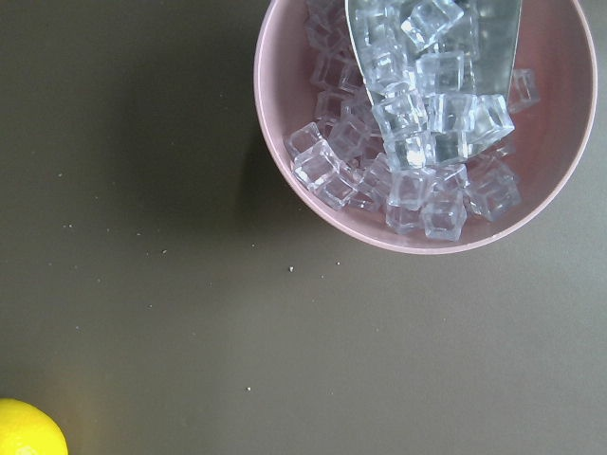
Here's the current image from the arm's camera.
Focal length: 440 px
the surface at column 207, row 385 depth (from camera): 13.5 in
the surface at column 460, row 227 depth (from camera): 10.5 in
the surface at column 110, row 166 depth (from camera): 13.2 in
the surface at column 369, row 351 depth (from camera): 13.8 in
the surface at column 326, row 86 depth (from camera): 12.5 in
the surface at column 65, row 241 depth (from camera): 13.2 in
